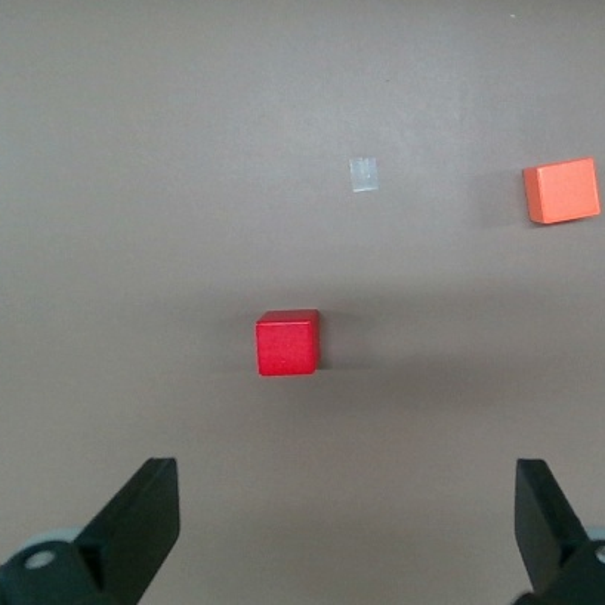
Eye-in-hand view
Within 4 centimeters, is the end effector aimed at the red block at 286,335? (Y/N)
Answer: N
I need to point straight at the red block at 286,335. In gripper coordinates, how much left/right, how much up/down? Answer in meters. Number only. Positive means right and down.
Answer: (-0.071, +0.029)
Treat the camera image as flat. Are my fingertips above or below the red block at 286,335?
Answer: below
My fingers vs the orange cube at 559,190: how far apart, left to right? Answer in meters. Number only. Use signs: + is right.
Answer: +0.159
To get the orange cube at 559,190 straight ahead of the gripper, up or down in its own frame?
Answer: up
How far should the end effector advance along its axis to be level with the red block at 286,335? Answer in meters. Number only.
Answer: 0.306
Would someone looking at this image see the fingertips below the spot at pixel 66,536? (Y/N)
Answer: N
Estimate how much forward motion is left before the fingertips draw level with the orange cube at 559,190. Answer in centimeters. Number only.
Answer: 33.3
